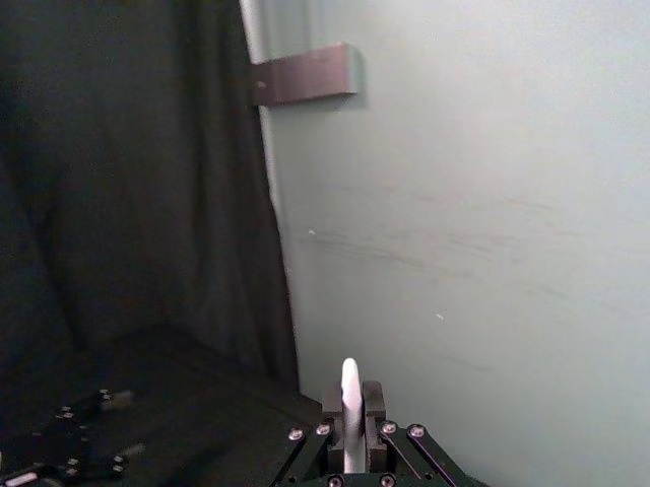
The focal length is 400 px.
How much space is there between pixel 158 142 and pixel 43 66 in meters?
0.226

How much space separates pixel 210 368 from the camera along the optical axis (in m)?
0.744

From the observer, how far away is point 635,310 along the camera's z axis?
1.926 feet

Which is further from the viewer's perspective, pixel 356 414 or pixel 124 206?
pixel 124 206

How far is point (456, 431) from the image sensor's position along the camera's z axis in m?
0.851

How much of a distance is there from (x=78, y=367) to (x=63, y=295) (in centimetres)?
14.9

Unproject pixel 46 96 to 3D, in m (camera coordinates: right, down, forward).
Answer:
(-0.500, -0.265, 0.712)

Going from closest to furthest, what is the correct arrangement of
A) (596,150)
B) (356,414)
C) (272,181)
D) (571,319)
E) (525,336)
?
1. (356,414)
2. (596,150)
3. (571,319)
4. (525,336)
5. (272,181)

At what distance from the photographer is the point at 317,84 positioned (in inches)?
30.48

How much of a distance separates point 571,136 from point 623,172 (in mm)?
84

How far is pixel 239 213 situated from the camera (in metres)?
0.951

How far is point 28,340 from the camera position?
77.3 cm

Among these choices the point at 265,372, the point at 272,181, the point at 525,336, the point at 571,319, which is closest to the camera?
the point at 571,319

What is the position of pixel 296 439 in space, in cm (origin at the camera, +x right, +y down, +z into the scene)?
(-0.9, 6.3, 12.7)

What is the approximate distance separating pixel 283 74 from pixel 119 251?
51.1cm

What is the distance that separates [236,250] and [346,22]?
55.2cm

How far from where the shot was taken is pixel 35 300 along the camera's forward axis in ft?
2.519

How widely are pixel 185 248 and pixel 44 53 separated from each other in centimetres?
44.9

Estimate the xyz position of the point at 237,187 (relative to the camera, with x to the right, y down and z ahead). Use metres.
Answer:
(-0.203, -0.133, 0.931)

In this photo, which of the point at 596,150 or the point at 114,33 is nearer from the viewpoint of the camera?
the point at 596,150

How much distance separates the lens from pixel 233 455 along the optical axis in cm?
55.0

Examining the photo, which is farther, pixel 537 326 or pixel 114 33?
pixel 114 33

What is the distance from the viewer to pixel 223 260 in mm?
974
